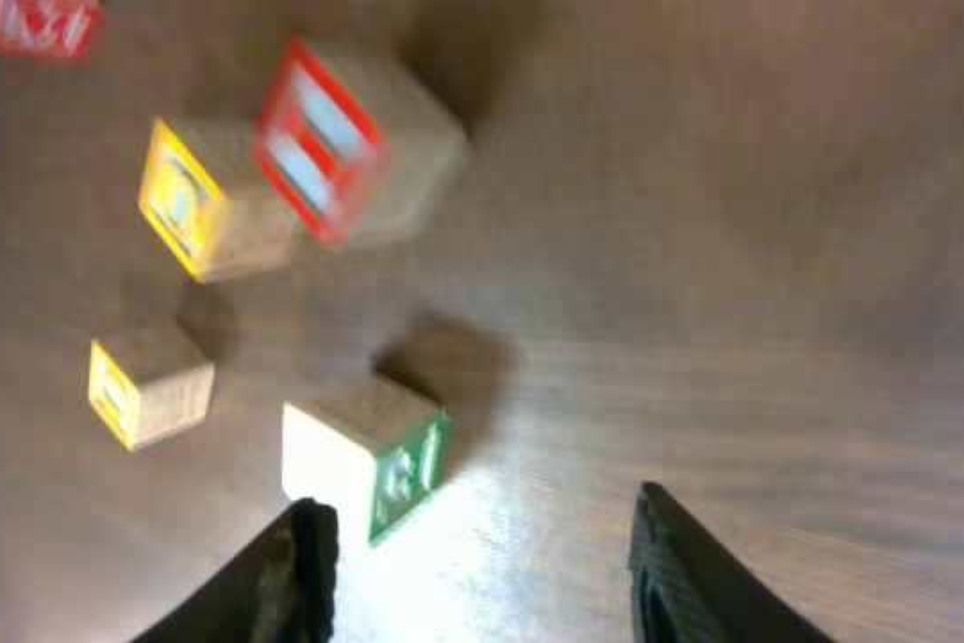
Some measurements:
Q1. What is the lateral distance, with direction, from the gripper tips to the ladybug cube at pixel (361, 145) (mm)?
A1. 19 mm left.

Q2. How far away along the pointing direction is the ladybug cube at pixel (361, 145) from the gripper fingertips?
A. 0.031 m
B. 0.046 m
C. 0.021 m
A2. B

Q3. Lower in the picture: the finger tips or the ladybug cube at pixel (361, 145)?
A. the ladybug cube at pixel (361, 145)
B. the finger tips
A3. B

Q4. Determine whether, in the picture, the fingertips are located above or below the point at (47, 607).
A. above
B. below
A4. A

